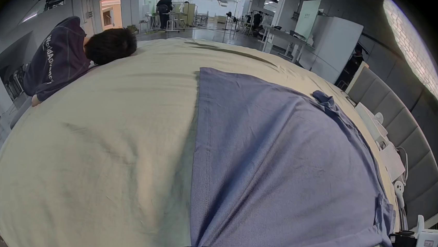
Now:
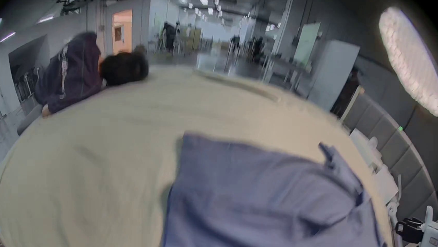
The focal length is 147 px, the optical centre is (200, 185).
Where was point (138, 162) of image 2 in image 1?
[121, 128]
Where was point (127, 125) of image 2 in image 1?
[113, 96]
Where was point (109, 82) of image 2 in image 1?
[97, 62]
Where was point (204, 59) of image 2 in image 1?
[200, 34]
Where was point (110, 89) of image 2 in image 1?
[98, 67]
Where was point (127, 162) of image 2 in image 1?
[110, 130]
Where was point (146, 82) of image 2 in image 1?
[135, 55]
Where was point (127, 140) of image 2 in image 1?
[112, 109]
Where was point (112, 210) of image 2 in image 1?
[93, 179]
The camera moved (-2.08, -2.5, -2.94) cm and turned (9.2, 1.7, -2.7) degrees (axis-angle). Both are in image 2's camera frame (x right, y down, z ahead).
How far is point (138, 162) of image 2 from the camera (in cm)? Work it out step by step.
Match in image 1: (121, 128)
Lens distortion: too large to triangulate
Depth by eye ≈ 24.7 cm
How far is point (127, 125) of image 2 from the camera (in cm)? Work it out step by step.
Match in image 1: (113, 96)
Lens distortion: too large to triangulate
Depth by eye ≈ 30.8 cm
